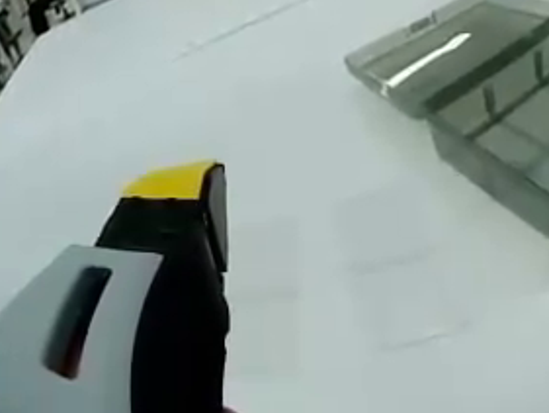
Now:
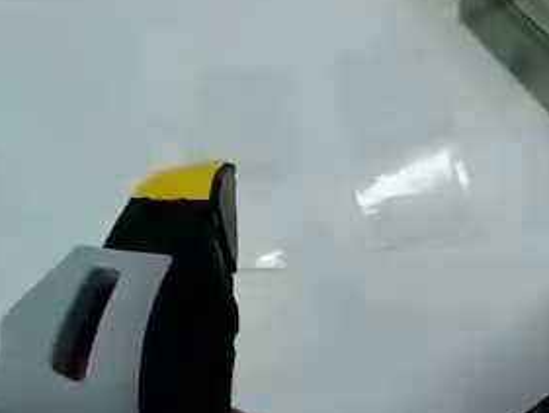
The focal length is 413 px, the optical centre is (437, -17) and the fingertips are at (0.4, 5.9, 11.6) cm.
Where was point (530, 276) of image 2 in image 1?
[518, 361]
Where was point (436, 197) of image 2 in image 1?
[429, 306]
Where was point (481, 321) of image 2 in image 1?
[475, 403]
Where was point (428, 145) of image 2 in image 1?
[418, 264]
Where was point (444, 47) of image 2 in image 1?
[426, 184]
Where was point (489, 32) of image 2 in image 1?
[464, 164]
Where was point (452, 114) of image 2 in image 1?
[437, 238]
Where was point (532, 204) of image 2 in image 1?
[515, 301]
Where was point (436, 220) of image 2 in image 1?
[429, 323]
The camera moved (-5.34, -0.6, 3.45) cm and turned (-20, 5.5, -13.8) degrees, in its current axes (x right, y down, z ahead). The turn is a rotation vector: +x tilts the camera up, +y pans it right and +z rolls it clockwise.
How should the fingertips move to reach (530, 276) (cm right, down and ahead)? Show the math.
Match in image 1: (518, 361)
Lens distortion: too large to triangulate
Estimated depth ≈ 13.9 cm
Right of the camera ≈ 3.9 cm
Down from the camera ≈ 12.4 cm
From the fingertips = (right, down, depth) - fingertips = (3.9, 12.4, 13.9) - (0.4, 5.9, 11.6) = (3.5, 6.5, 2.3) cm
Between the fingers? no
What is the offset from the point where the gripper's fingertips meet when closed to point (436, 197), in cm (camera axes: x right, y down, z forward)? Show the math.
Match in image 1: (429, 306)
Lens distortion: too large to triangulate
Estimated depth ≈ 16.6 cm
Right of the camera ≈ -0.1 cm
Down from the camera ≈ 9.5 cm
From the fingertips = (right, down, depth) - fingertips = (-0.1, 9.5, 16.6) - (0.4, 5.9, 11.6) = (-0.5, 3.6, 5.0) cm
Between the fingers? no
